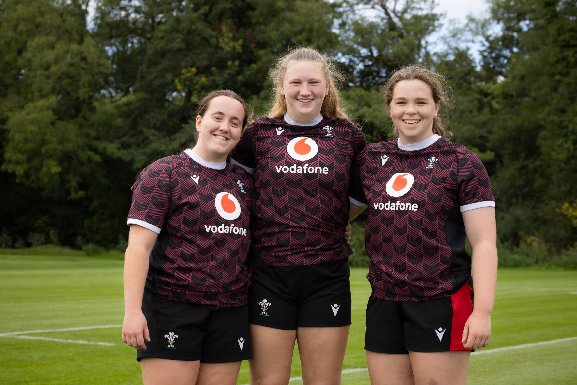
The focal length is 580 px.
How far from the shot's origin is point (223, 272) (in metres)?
3.02

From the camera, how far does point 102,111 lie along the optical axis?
29594mm

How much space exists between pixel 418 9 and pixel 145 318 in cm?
2855

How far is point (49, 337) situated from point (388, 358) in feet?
18.7

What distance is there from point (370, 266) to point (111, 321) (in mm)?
6530

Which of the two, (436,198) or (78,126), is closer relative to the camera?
(436,198)

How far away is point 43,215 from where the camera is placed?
33094 millimetres

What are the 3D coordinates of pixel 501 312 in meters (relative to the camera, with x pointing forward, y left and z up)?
(10.38, -3.83, -2.16)

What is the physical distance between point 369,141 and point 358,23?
18.9 ft

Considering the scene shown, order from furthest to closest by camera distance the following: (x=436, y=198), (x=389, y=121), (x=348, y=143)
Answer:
1. (x=389, y=121)
2. (x=348, y=143)
3. (x=436, y=198)

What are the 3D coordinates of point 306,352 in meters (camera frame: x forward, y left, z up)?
(3.22, -0.10, -0.89)

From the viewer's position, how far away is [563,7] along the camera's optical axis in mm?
29453

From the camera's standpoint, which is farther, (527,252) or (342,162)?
(527,252)

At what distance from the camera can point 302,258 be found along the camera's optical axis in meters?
3.19

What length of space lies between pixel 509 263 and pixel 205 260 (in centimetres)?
2569

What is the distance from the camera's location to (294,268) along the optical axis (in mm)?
3188

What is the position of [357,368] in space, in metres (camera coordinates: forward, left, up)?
(6.07, -0.73, -1.85)

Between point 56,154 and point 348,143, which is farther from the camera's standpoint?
point 56,154

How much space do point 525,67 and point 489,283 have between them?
106 feet

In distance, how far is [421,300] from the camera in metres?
2.88

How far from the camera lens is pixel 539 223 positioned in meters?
29.7

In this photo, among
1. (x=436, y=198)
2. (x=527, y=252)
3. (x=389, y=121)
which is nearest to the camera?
(x=436, y=198)

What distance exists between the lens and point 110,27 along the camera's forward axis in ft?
106
